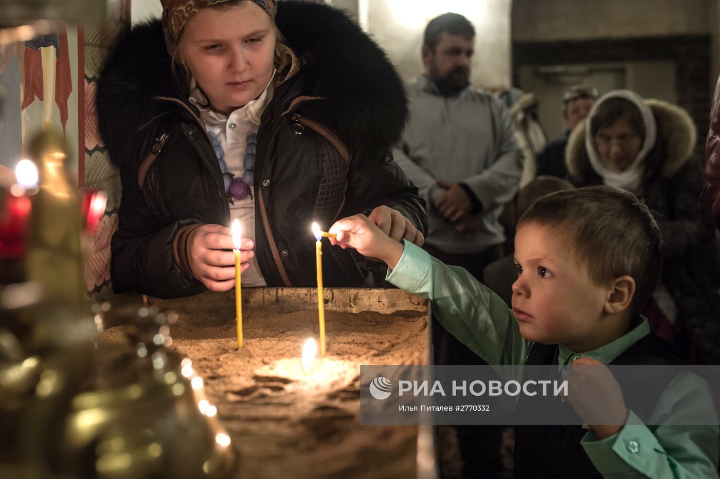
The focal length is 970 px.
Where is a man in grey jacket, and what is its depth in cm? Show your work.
Location: (458, 151)
Edge pixels: (443, 15), (477, 278)
Apparent size = √((477 − 443)² + (278 − 15)²) = 265 px
Physical size ≈ 92.0 cm
Distance from the camera = focal length × physical size / apparent size = 970 × 92.0 / 265 = 336.8 cm
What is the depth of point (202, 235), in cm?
258.1
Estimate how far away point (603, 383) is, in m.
2.139
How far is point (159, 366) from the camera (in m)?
1.610
